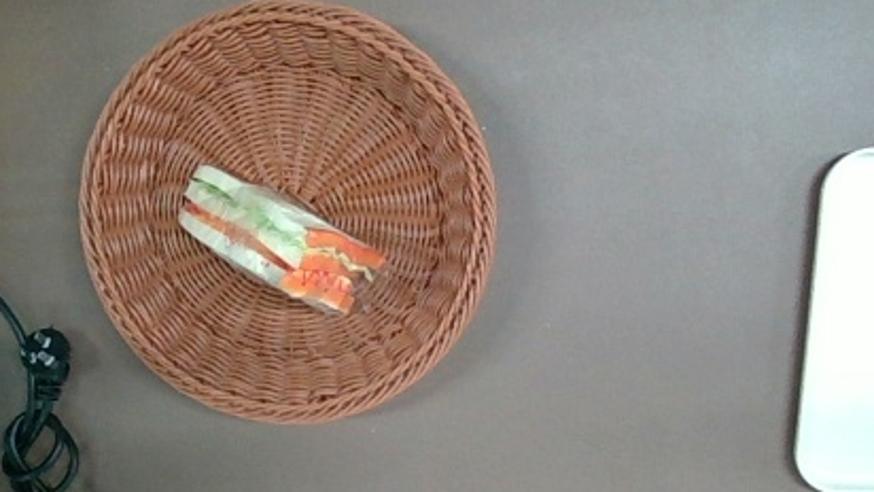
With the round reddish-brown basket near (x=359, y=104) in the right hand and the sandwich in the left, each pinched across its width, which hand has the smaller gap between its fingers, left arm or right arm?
left arm
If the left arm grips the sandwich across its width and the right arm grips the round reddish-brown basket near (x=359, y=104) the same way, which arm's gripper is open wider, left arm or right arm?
right arm
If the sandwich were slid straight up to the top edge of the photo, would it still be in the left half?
yes
